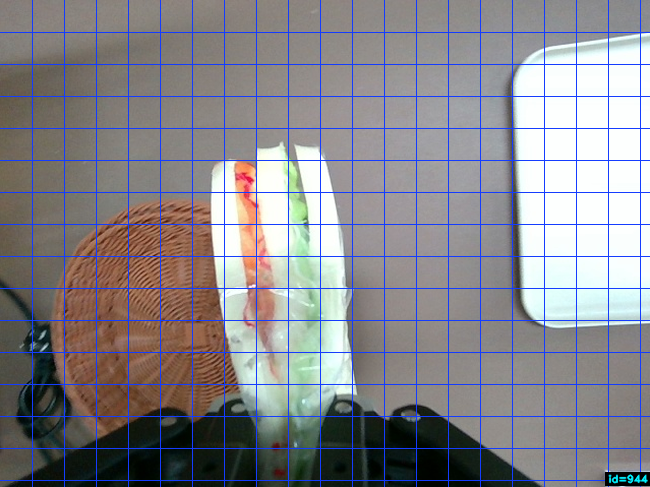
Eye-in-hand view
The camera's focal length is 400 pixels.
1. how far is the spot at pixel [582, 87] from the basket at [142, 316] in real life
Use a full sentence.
As the crow flies, the basket at [142, 316] to the spot at pixel [582, 87] is 50.1 cm.
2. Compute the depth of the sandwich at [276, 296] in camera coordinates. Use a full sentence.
From the lens, the sandwich at [276, 296] is about 13.1 cm away.
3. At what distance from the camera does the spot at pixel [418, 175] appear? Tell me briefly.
The spot at pixel [418, 175] sits 39.7 cm from the camera.
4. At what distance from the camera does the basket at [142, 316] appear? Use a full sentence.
Measured from the camera, the basket at [142, 316] is 43.7 cm away.
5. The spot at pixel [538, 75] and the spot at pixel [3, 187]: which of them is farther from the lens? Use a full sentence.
Depth comparison of the spot at pixel [538, 75] and the spot at pixel [3, 187]: the farther is the spot at pixel [3, 187].
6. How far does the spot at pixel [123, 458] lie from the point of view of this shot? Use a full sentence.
Judging by eye, the spot at pixel [123, 458] is 9.4 cm from the camera.
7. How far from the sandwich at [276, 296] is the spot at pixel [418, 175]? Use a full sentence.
A string stretched from the spot at pixel [418, 175] to the sandwich at [276, 296] would measure 30.0 cm.
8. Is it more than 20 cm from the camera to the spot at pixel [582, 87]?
Yes.
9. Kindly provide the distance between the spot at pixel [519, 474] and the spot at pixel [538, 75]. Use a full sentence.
From the spot at pixel [519, 474] to the spot at pixel [538, 75] it is 38.4 cm.
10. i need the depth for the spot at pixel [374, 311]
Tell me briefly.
The depth of the spot at pixel [374, 311] is 41.8 cm.
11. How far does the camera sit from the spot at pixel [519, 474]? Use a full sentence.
Relative to the camera, the spot at pixel [519, 474] sits at a depth of 8.8 cm.
